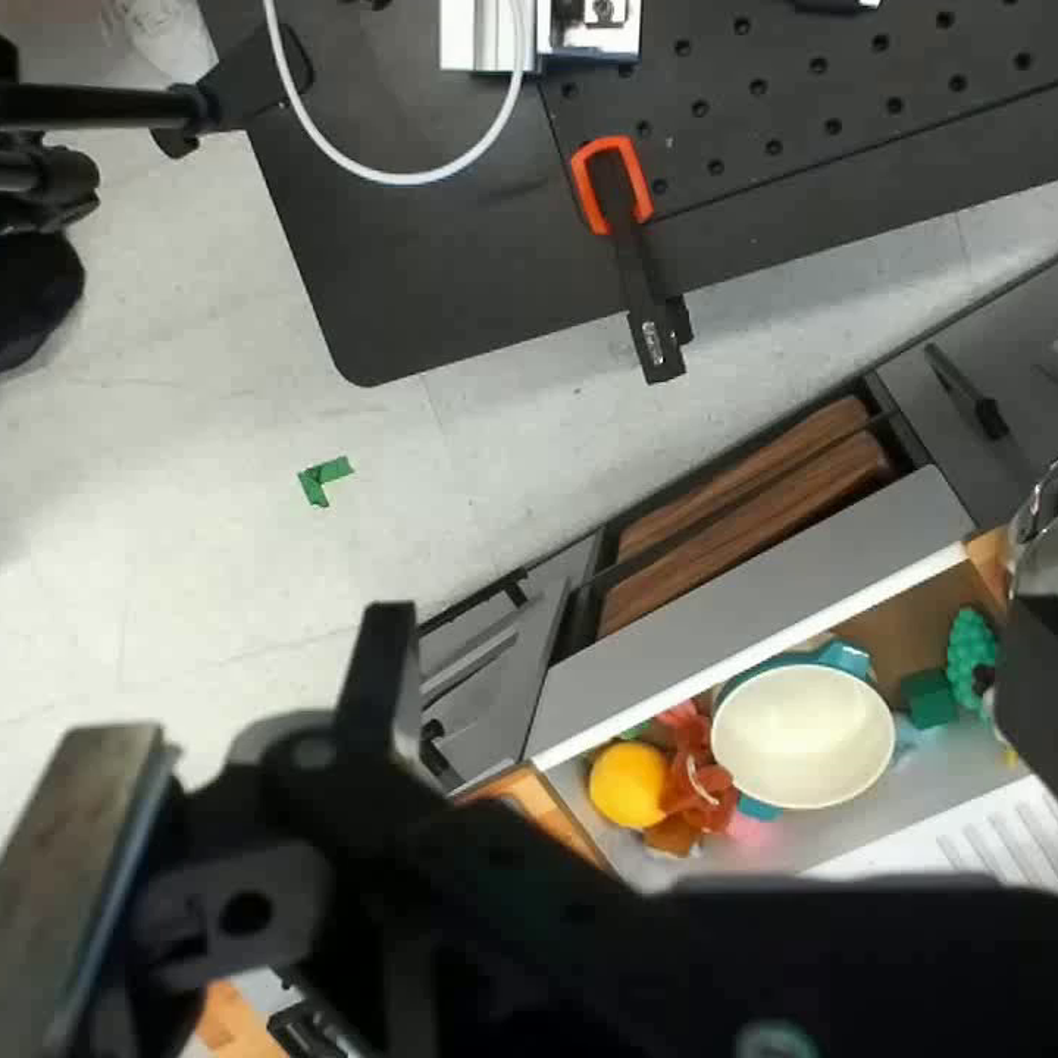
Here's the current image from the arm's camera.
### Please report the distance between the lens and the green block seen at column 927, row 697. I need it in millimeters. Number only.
824

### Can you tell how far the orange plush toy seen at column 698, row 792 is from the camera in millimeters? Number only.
793

